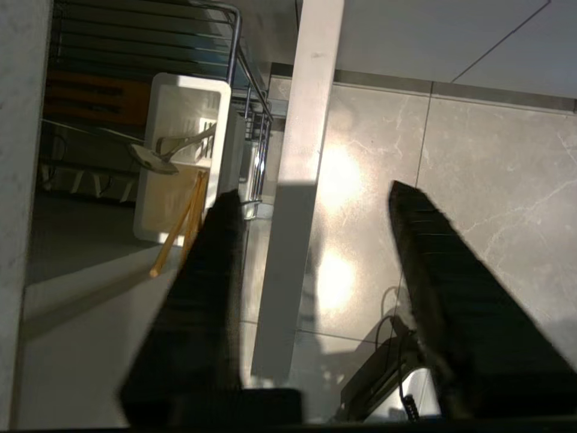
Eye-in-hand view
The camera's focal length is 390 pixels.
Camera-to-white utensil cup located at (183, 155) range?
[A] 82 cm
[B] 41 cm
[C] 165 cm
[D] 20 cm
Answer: [B]
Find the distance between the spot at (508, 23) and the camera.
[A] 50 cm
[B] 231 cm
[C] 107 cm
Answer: [A]
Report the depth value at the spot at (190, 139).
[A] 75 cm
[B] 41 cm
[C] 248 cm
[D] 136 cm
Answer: [B]
